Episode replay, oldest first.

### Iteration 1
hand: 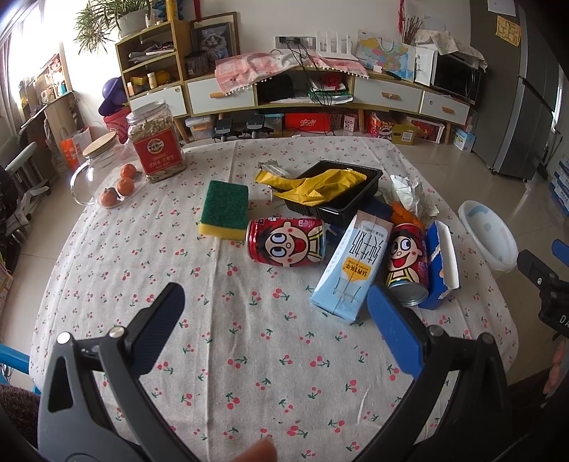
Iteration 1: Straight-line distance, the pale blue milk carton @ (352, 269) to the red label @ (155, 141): 0.38 m.

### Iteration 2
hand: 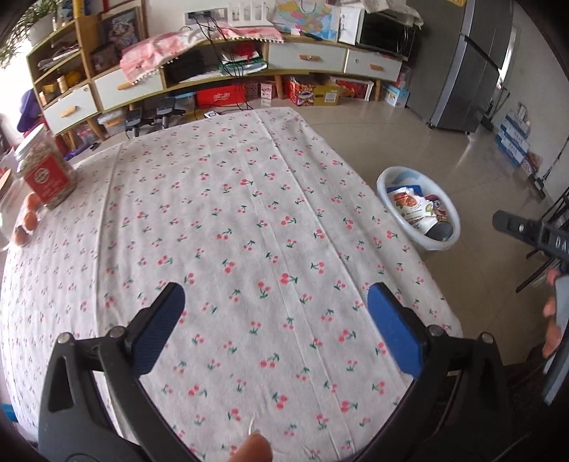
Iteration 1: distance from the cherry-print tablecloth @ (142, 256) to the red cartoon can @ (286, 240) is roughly 0.21 m
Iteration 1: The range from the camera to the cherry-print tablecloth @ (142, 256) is 0.27 m.
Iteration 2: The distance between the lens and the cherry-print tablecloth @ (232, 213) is 0.28 m.
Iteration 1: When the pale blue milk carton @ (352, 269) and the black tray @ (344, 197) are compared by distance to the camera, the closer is the pale blue milk carton.
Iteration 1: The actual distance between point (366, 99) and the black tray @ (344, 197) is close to 1.12 m.
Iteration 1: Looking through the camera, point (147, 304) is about 0.22 m away.
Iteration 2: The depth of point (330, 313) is 0.21 m.
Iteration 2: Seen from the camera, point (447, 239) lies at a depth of 0.30 m.
